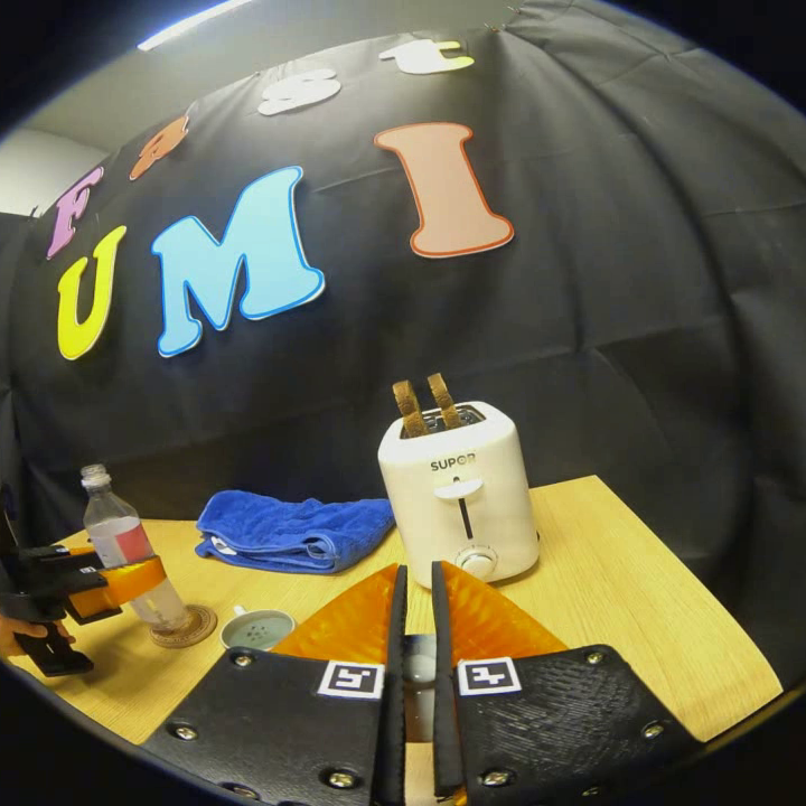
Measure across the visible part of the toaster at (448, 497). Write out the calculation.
Physical size ≈ 11.4 cm
Edges: (392, 509), (527, 481)
Size in the image = √((527 − 392)² + (509 − 481)²) = 138 px
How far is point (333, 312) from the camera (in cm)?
49.3
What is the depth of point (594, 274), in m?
0.439
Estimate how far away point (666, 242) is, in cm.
39.1
